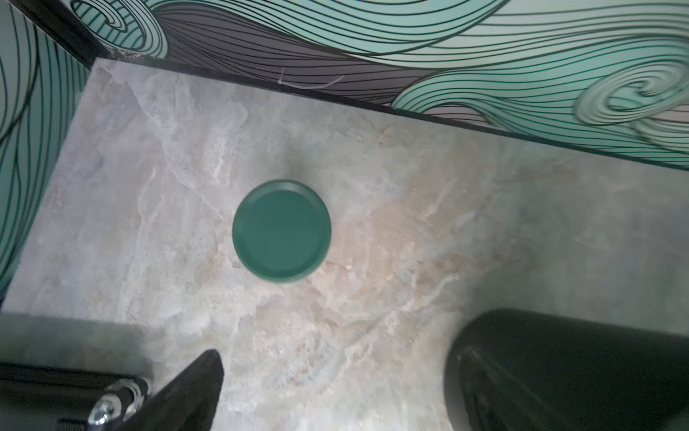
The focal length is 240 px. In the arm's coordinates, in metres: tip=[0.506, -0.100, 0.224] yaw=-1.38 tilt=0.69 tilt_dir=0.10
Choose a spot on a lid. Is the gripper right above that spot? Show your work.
Lid: at (281, 230)
Going straight down, the gripper lands at: (328, 302)
Gap right in the image: about -0.043 m
Gap up in the image: about 0.064 m
Image right, in the arm's axes = (cos(yaw), sin(yaw)) = (cos(-1.38), sin(-1.38)) = (0.190, -0.982)
Image up, in the arm's axes = (-sin(yaw), cos(yaw)) = (0.982, 0.190)
Move = gap right * image right + gap up * image up = -0.043 * (0.190, -0.982) + 0.064 * (0.982, 0.190) = (0.055, 0.054) m
Goal = tip + move = (0.506, -0.100) + (0.055, 0.054) = (0.561, -0.046) m
Length of the move = sqrt(0.055^2 + 0.054^2) = 0.077 m
Lined up (within 0.02 m)? 0.077 >= 0.02, so no
